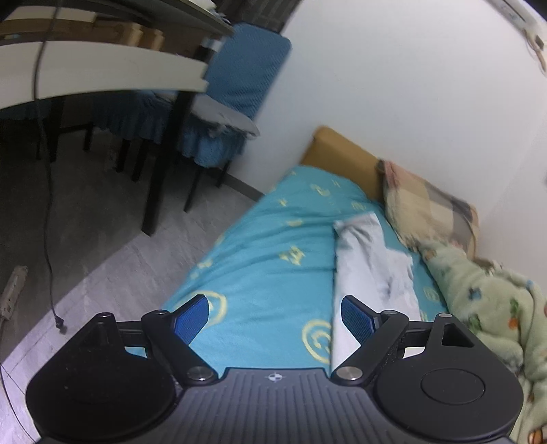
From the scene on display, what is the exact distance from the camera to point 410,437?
36 mm

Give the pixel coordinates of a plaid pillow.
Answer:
[427, 209]

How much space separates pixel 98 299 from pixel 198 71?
69.5cm

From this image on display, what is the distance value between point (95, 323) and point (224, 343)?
219mm

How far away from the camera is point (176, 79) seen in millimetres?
480

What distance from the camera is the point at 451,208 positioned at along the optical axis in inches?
40.41

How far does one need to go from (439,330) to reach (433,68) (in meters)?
1.423

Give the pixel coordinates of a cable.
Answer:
(46, 239)

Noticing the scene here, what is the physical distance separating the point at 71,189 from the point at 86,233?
0.303m

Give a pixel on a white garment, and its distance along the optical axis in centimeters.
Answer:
(369,260), 51.8 centimeters

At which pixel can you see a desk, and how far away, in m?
[102,68], 0.267 m

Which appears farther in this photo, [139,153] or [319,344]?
[139,153]

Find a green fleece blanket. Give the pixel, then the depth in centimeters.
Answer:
(485, 307), 52.5 centimeters

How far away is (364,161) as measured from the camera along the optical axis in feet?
3.601

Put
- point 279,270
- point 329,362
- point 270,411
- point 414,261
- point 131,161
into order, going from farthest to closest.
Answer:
1. point 131,161
2. point 414,261
3. point 279,270
4. point 329,362
5. point 270,411

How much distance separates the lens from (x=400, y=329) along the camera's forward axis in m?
0.083

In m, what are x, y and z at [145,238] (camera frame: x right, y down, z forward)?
(-0.496, -0.002, 0.882)

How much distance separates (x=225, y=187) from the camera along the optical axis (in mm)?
1442

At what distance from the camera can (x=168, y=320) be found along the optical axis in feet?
0.301

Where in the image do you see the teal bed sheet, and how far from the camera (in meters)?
[259,260], 0.433 meters

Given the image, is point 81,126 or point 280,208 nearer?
point 280,208

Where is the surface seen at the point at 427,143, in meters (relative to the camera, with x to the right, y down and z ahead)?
(0.785, -0.492, 1.085)

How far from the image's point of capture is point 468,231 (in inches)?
40.43
